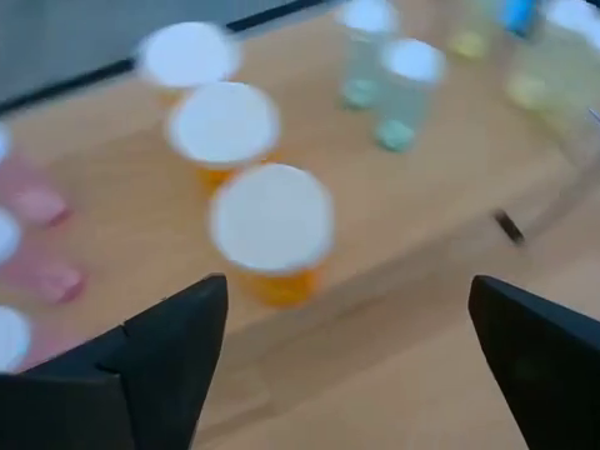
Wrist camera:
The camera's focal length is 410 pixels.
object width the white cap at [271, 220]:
4.8 centimeters.
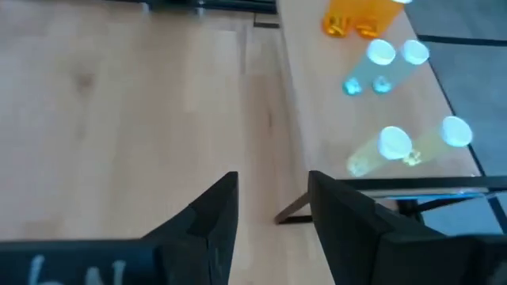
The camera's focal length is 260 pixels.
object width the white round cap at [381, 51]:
2.7 centimeters.
